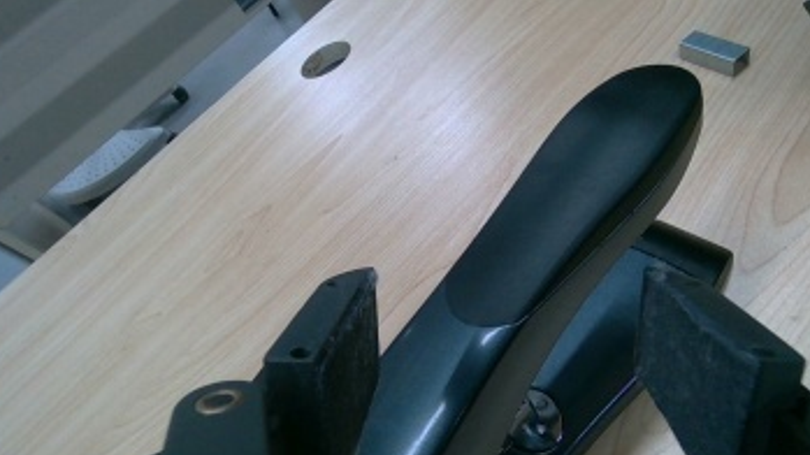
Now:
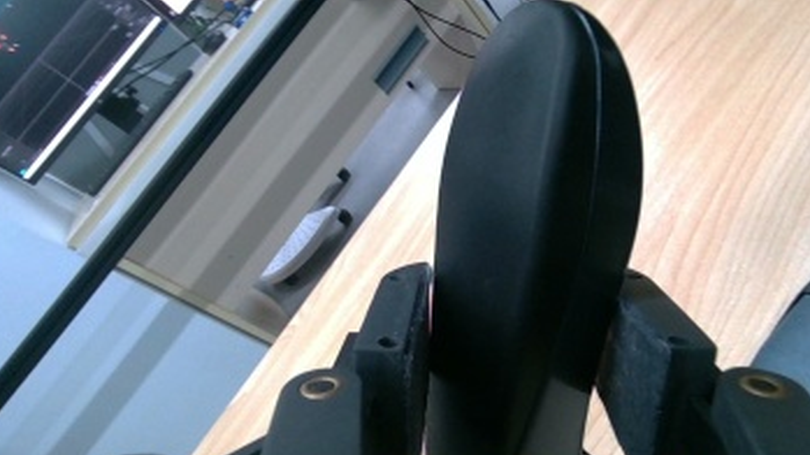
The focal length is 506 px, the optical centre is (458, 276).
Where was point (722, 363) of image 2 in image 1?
hidden
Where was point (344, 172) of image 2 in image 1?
[181, 92]
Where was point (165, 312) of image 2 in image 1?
out of view
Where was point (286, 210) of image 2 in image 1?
[96, 116]
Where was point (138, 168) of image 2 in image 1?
out of view
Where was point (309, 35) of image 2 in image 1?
out of view
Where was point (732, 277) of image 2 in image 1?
hidden
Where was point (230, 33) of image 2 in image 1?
out of view
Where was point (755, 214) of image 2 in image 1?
hidden
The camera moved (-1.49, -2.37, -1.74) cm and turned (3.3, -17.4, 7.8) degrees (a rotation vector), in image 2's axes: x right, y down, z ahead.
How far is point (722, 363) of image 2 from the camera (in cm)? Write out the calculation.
Match in image 1: hidden, so can't triangulate
Depth by eye: about 22.8 cm
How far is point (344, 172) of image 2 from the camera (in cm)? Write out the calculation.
Match in image 1: (181, 92)
Lens distortion: small
Without the rotation = (181, 92) rotated by (-3.3, 17.4, -7.8) degrees = (342, 167)
Disparity in y = 167 - 172 = -5 px, too small to triangulate
Depth by eye: about 220.5 cm
